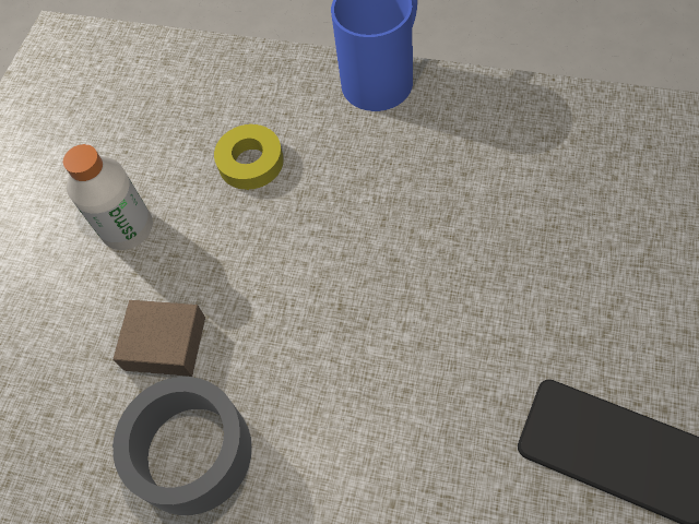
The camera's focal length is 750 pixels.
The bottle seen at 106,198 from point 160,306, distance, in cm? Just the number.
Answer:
10.6
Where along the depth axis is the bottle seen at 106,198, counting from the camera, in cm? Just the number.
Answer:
66.0
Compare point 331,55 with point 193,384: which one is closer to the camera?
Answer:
point 193,384
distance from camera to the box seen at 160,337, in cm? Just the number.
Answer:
65.0
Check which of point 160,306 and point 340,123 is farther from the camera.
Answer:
point 340,123
